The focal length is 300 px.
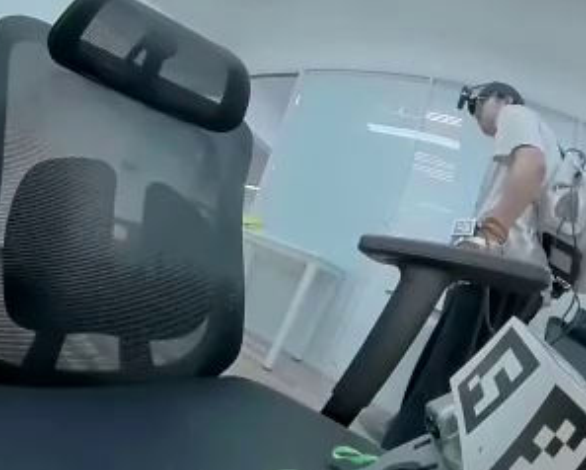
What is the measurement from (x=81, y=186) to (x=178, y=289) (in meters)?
0.208

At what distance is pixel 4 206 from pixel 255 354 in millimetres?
1906

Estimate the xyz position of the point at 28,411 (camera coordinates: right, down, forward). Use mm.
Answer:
(-244, 151, 170)

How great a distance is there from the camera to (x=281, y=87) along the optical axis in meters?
3.111

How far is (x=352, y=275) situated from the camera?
90.32 inches

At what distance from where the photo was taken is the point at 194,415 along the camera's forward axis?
0.290 meters

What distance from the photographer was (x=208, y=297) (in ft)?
1.553

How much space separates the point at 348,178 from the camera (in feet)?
8.180

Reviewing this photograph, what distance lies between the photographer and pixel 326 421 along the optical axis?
375 mm

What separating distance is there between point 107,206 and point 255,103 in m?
3.144

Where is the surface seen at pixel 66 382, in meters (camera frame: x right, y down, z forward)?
(-0.304, 0.185, 0.289)

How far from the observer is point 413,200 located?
2.258 metres

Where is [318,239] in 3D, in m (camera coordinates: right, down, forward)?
(0.202, 0.036, 2.472)

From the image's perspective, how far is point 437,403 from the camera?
0.181 m

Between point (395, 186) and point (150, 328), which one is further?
point (395, 186)

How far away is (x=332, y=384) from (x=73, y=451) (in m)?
2.086

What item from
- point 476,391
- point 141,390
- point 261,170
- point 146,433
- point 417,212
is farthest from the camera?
point 261,170

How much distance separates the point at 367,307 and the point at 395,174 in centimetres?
98.9

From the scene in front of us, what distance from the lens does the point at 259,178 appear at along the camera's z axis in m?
2.912

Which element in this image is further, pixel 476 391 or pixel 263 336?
pixel 263 336

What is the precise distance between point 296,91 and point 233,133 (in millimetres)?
2518

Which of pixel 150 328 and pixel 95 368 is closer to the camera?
pixel 95 368

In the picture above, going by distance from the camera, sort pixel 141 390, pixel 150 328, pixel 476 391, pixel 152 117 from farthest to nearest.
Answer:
1. pixel 152 117
2. pixel 150 328
3. pixel 141 390
4. pixel 476 391
